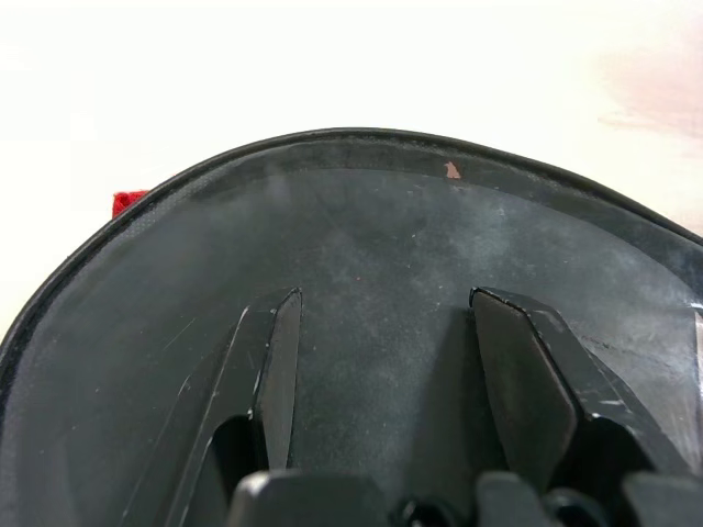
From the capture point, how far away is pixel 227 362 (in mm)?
66

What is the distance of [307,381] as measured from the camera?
10.0 cm

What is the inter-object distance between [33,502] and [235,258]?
6.8cm

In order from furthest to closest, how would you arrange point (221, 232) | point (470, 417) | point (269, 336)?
1. point (221, 232)
2. point (470, 417)
3. point (269, 336)

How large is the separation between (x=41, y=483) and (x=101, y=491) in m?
0.012

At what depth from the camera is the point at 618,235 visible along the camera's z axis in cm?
13.1

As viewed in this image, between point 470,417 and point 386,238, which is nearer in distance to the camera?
point 470,417

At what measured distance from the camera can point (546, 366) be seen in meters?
0.069

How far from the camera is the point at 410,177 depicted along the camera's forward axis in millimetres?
139

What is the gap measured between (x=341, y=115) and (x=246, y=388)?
5.28 inches

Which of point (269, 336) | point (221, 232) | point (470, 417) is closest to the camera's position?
point (269, 336)

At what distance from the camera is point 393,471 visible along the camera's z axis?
0.288ft

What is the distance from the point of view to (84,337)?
0.333 ft

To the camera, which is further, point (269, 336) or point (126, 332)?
point (126, 332)

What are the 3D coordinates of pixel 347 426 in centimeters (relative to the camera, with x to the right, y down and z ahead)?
(-0.1, 3.5, 9.3)

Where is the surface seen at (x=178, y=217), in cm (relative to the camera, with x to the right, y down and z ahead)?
(-4.9, -1.4, 12.3)

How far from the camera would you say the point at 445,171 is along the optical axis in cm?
14.1

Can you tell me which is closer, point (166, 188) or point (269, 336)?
point (269, 336)

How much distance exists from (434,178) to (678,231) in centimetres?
7.3

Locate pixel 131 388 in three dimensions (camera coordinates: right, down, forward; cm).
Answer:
(-4.9, 2.7, 9.5)

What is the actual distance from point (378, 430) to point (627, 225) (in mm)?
99

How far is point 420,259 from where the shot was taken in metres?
0.120

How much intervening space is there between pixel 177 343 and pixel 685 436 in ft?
0.385
